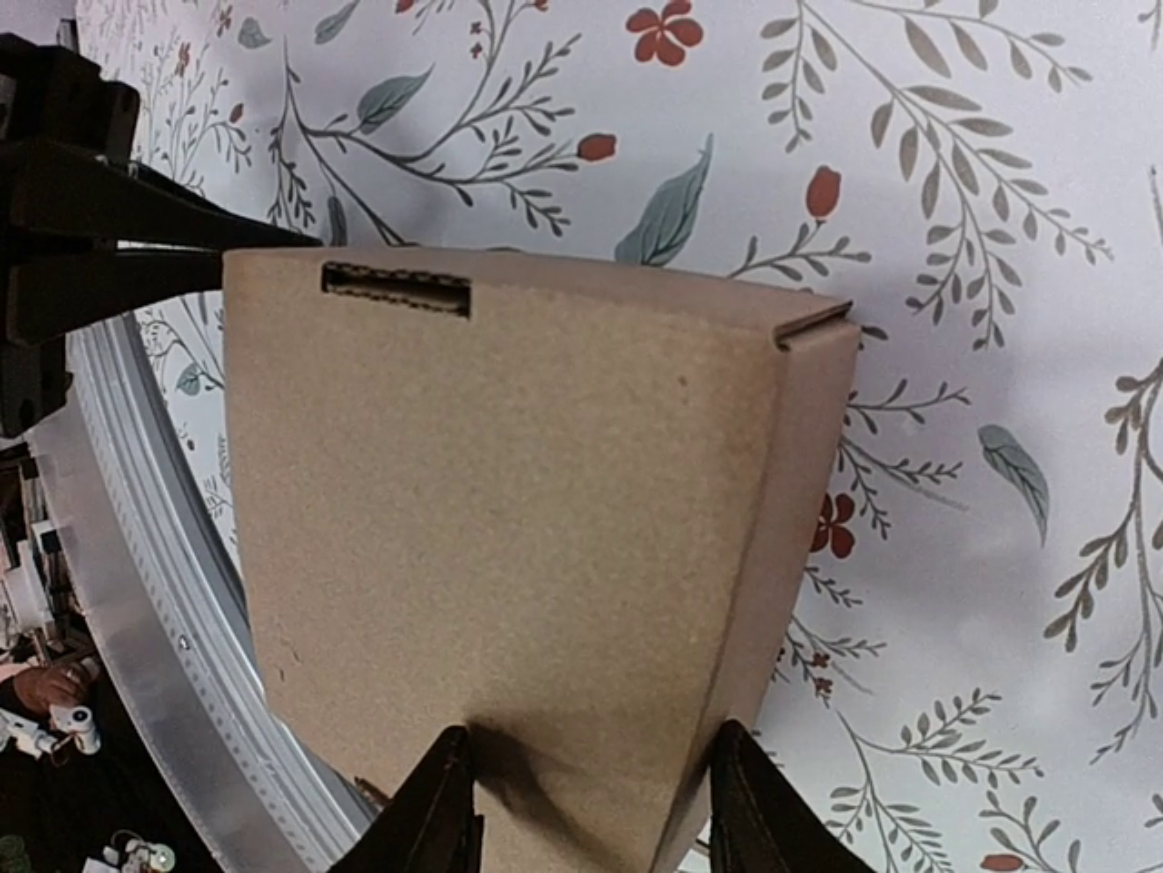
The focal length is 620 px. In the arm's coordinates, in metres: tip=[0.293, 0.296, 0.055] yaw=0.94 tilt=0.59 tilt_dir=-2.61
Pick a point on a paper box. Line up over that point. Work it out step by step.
Paper box: pixel (531, 481)
Spot straight below the gripper: (591, 752)
Error right in the picture ≈ 0.001 m
Error up in the picture ≈ 0.051 m
Picture right, in the arm's axes = (cos(yaw), sin(yaw)) = (cos(0.94), sin(0.94)) = (0.590, 0.808)
Picture up, in the arm's axes = (-sin(yaw), cos(yaw)) = (-0.808, 0.590)
Move = error right × picture right + error up × picture up = 0.001 × (0.590, 0.808) + 0.051 × (-0.808, 0.590) = (-0.041, 0.031) m
Goal = tip + move = (0.293, 0.296) + (-0.041, 0.031) = (0.252, 0.327) m
Distance to move = √((-0.041)² + 0.031²) = 0.051 m
Lined up already (within 0.02 m)? 0.051 ≥ 0.02, so no
